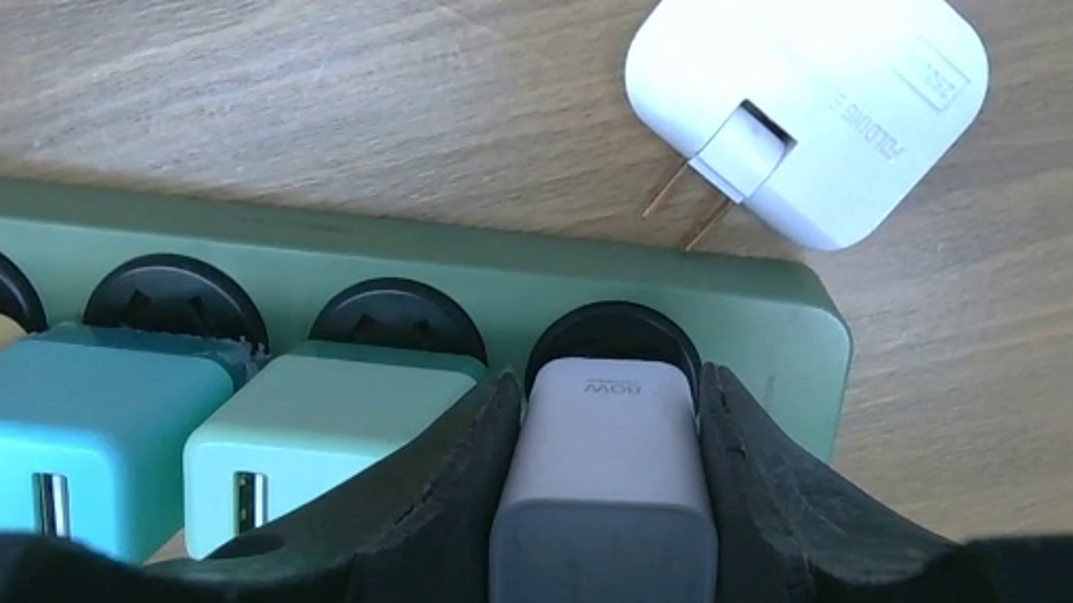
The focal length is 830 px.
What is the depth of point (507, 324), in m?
0.168
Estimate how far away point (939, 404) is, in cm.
20.7
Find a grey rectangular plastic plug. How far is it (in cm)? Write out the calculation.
Position in the image: (601, 559)
Edges: (492, 569), (714, 569)
Apparent size = 714 - 492 = 222 px
Physical size ~ 2.8 cm
Depth = focal length * physical size / apparent size = 830 * 2.8 / 222 = 10.5 cm
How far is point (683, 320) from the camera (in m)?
0.169
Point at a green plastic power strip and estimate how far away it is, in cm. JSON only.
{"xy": [773, 328], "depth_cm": 17.0}
